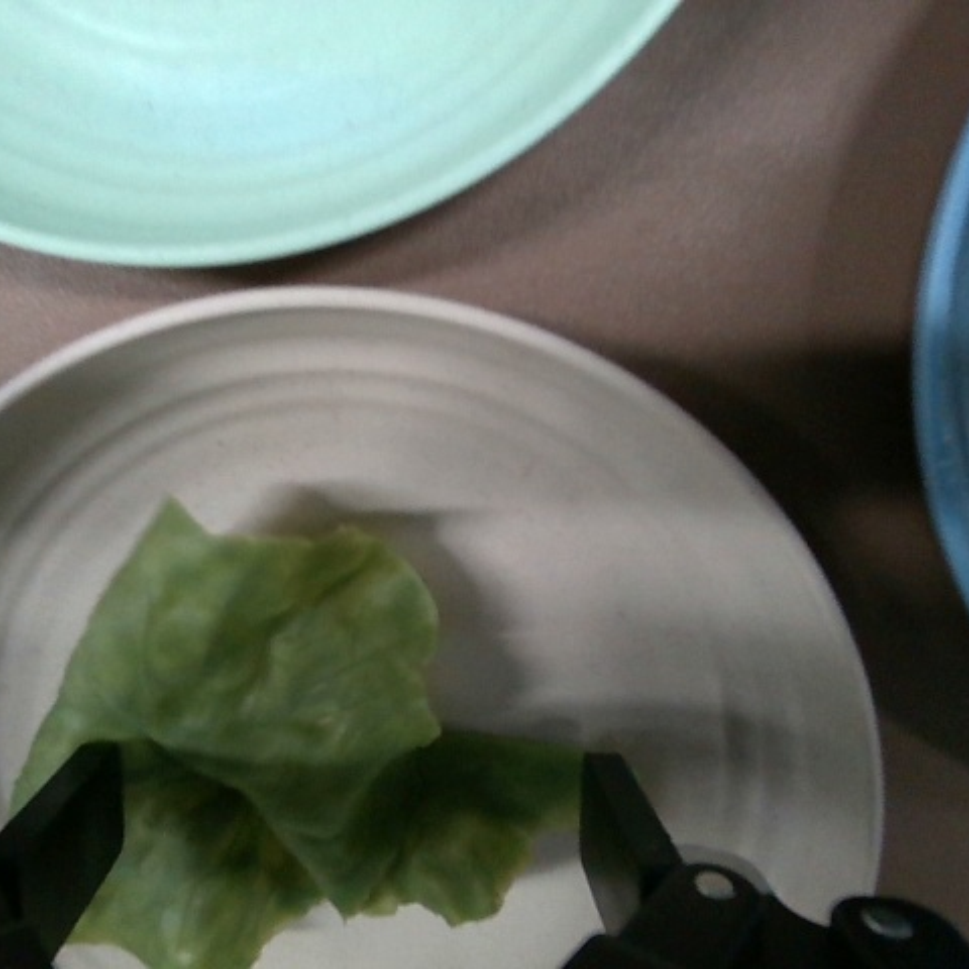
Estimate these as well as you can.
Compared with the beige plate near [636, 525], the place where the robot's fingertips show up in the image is lower.
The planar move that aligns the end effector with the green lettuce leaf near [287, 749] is 9 mm to the left and 22 mm up.
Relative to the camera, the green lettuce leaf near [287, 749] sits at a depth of 131 mm.
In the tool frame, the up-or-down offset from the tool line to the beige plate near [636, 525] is 58 mm up.
